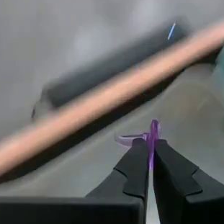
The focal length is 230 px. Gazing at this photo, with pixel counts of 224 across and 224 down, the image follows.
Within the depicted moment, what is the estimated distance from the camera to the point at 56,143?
21.2 cm

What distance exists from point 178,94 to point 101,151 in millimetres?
95

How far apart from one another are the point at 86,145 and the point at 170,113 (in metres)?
0.093

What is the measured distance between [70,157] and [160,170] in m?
0.120

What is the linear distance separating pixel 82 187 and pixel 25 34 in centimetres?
104.4

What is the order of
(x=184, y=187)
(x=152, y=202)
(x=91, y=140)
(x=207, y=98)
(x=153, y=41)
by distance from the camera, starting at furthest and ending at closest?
(x=153, y=41) → (x=207, y=98) → (x=152, y=202) → (x=91, y=140) → (x=184, y=187)

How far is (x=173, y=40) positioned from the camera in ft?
0.865

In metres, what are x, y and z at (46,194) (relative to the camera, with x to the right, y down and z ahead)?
(-0.057, 0.072, 0.210)

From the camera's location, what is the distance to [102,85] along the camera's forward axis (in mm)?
247

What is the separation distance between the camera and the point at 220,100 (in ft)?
0.769

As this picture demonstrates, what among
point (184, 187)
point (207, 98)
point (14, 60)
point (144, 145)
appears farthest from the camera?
point (14, 60)

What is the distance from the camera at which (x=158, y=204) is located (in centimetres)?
8.6

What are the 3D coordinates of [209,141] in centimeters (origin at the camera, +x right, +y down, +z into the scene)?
(9.7, 2.9, 22.4)

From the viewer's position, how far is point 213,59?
0.249 meters

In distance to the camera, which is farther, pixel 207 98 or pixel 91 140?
pixel 207 98

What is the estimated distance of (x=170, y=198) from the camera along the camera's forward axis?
0.071 metres

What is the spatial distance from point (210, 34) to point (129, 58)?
0.096 m

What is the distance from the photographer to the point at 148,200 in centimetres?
21.2

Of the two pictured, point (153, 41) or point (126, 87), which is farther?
point (153, 41)

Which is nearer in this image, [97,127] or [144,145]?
[144,145]

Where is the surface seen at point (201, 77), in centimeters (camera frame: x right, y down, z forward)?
(9.3, -3.6, 23.5)

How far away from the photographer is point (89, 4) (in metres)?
1.133

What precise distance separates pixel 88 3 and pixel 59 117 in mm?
1059
